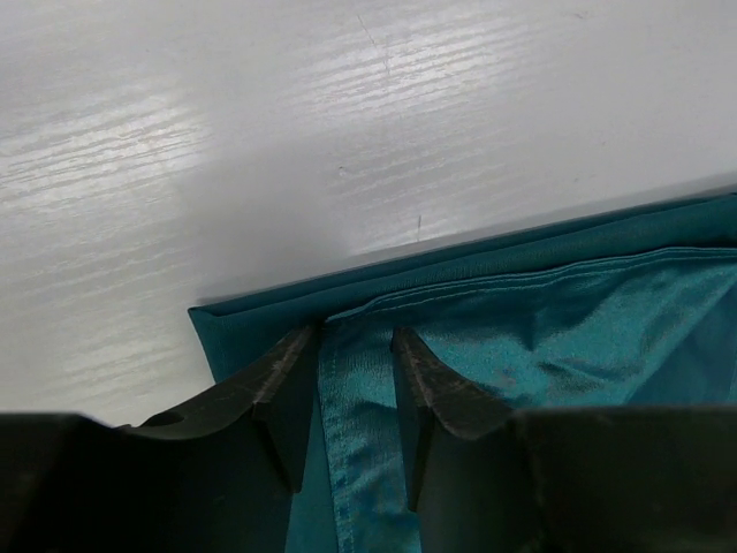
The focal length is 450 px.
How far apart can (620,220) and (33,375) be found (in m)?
0.217

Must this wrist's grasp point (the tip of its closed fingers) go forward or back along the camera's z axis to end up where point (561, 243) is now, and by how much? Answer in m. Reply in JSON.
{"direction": "forward", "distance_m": 0.021}

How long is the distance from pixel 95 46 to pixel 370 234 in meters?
0.095

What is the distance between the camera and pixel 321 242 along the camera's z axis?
6.07 inches

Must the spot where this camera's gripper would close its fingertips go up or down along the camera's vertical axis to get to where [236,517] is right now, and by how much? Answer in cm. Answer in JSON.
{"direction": "down", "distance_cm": 2.0}

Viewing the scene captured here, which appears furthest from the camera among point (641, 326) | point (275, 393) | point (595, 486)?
point (641, 326)

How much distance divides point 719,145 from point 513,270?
0.339 feet

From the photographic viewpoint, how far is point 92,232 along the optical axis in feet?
0.442

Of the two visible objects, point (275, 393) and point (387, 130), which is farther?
point (387, 130)

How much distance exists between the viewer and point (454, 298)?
0.168 meters

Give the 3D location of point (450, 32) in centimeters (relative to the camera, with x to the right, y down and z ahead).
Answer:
(2.5, -7.9, 14.1)

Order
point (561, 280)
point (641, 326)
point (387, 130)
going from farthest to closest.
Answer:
1. point (641, 326)
2. point (561, 280)
3. point (387, 130)

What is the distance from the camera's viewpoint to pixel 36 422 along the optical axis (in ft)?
0.112

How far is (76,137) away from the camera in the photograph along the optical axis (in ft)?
0.411

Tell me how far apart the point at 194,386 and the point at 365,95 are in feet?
0.380

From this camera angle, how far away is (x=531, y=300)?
17.6cm

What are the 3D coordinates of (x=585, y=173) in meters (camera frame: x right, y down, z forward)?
(0.082, -0.042, 0.171)

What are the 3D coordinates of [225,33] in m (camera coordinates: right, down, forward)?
(-0.041, -0.070, 0.126)

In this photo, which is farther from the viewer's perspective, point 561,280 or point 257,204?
point 561,280

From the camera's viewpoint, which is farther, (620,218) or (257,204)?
(620,218)

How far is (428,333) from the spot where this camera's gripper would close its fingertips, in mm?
37

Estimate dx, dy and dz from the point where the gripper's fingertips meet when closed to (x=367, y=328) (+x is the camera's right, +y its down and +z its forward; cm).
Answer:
(0.4, 0.1, 1.7)

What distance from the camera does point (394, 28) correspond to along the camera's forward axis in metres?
0.137

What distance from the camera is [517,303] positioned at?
0.176 m

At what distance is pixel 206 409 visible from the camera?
7.9cm

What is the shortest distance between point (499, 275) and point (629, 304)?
0.068 meters

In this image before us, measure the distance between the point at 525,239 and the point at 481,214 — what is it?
0.020 m
